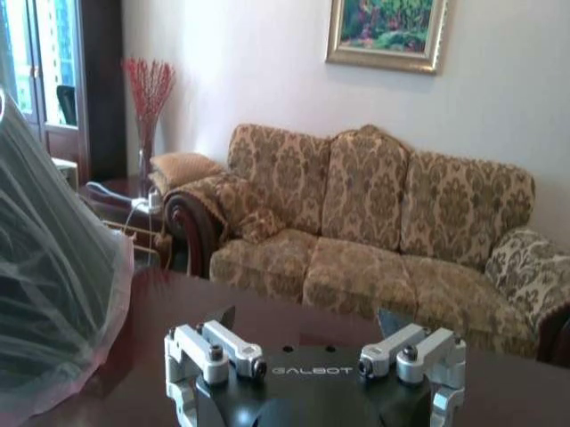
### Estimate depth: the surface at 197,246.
167 centimeters

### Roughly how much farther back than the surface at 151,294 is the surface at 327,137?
104 centimeters

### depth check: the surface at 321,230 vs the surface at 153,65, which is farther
the surface at 153,65

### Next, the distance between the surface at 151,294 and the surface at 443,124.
208 centimeters

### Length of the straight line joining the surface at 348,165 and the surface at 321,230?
39 centimeters

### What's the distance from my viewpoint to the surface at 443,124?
211 centimeters

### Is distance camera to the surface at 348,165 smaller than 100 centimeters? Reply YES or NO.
NO

